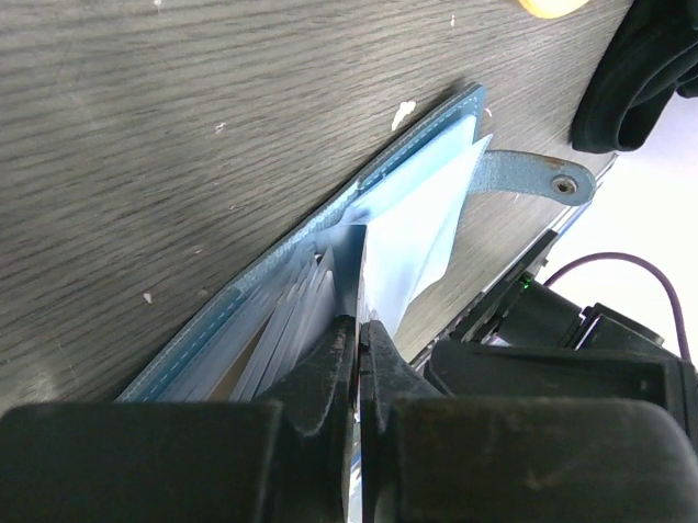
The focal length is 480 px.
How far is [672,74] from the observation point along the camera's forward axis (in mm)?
283

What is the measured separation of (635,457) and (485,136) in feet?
0.564

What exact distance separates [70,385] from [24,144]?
50 millimetres

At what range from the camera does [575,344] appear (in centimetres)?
37.8

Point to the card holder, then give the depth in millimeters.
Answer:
[257, 296], 120 millimeters

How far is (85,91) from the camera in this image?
2.55 inches

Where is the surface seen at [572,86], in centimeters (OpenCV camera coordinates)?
(12.3, -9.6, 25.6)

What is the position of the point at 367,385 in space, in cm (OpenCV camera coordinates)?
(0.3, 2.3, 8.8)

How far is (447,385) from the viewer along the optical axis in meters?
0.177

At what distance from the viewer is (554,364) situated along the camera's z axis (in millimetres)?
174

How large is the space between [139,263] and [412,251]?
11.2 centimetres

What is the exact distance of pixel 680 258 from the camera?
2.000 ft

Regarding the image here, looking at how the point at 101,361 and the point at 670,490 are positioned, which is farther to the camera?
the point at 101,361

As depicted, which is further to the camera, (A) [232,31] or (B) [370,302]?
(B) [370,302]

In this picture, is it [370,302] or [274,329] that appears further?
[370,302]

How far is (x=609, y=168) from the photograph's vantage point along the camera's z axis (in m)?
0.601

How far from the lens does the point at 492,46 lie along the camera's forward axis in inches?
6.04
